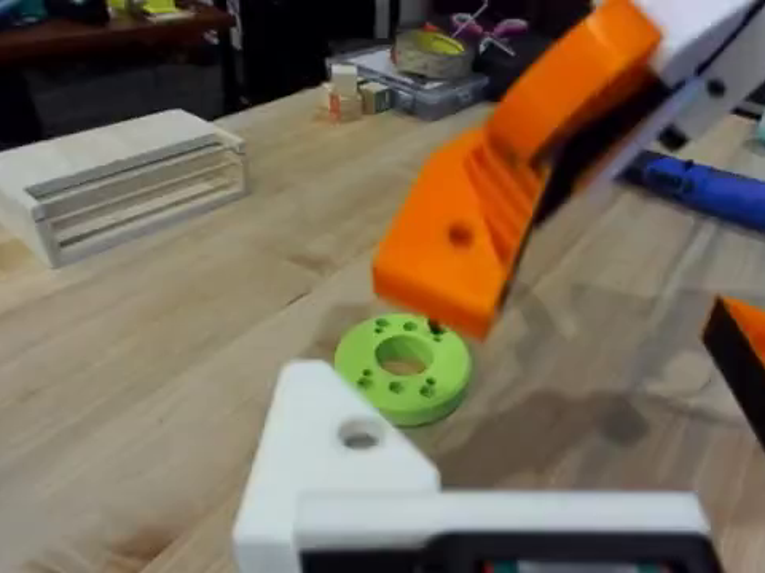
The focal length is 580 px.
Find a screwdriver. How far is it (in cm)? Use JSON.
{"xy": [724, 188], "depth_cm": 58.7}
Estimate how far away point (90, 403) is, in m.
0.349
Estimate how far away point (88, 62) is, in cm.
319.9
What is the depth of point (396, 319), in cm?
40.4
